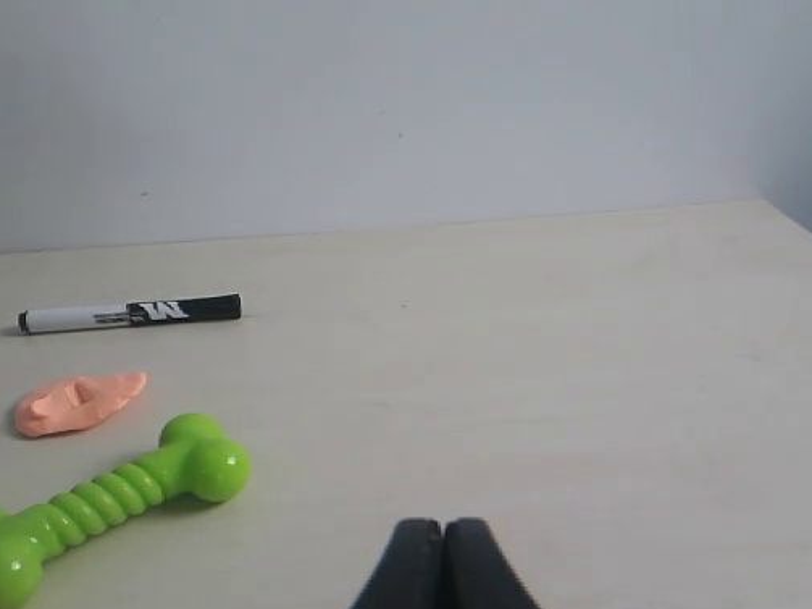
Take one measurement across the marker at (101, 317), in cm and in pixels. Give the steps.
Physical size ~ 14.9 cm
Opposite edges: (16, 324), (242, 306)
Apparent size = sqrt((242 - 16)**2 + (324 - 306)**2) = 227 px
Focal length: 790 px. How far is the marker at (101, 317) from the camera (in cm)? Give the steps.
Distance from the camera = focal length * physical size / apparent size = 790 * 14.9 / 227 = 51.9 cm
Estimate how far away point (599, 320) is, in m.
0.556
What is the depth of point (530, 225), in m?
0.705
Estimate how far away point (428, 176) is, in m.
0.684
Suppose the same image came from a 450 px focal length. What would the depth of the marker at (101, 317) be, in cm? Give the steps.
Distance from the camera = focal length * physical size / apparent size = 450 * 14.9 / 227 = 29.5 cm
